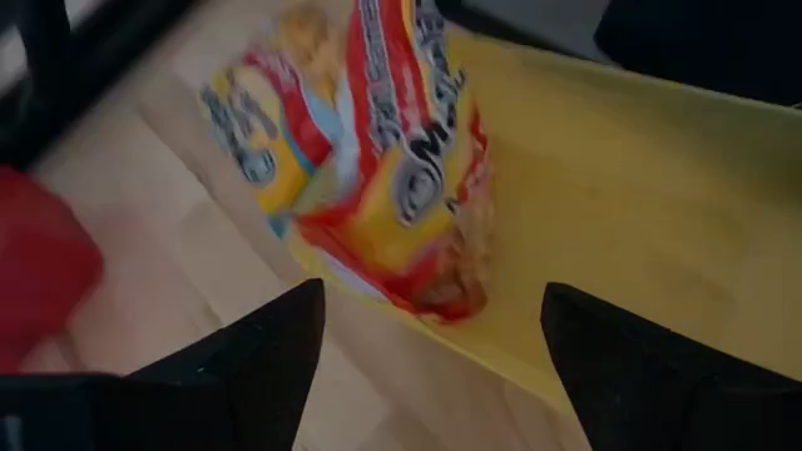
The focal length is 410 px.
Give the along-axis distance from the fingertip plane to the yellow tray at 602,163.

Still 11.6 centimeters.

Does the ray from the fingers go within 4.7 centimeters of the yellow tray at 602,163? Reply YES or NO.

NO

